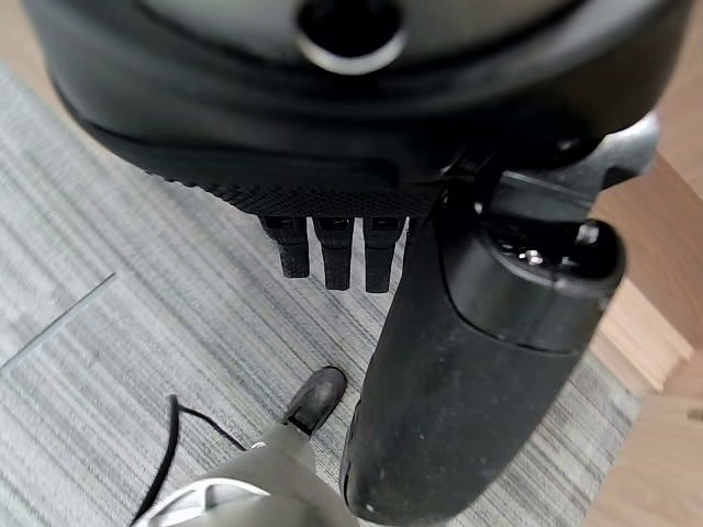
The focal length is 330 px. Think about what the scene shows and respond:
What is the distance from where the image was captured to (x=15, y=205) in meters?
0.567

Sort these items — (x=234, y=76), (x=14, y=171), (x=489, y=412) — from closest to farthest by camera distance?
(x=234, y=76), (x=489, y=412), (x=14, y=171)

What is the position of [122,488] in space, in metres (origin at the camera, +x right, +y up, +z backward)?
(-0.406, -0.352, -0.548)

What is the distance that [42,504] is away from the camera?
525 millimetres

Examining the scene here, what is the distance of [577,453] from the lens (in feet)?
2.160

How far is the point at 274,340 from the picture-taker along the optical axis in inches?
23.50

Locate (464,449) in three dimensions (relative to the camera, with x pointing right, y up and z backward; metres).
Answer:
(0.024, -0.043, -0.082)

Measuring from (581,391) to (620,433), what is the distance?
5.20 inches

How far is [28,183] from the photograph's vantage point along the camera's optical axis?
0.574 metres

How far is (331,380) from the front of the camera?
0.576 metres

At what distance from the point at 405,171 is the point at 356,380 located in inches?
23.38

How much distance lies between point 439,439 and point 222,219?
625 millimetres

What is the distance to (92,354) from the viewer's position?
56.1 cm

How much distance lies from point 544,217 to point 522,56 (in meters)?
0.026

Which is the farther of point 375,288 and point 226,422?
point 226,422

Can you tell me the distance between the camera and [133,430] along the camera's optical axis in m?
0.557

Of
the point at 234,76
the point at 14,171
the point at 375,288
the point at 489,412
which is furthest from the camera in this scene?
the point at 14,171

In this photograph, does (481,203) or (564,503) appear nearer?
(481,203)

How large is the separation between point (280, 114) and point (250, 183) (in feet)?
0.074

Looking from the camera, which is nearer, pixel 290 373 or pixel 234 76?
pixel 234 76

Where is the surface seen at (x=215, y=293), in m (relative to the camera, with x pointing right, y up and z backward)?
(-0.271, -0.031, -0.594)

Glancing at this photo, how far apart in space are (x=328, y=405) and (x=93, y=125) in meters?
0.561

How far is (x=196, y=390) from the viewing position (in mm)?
574
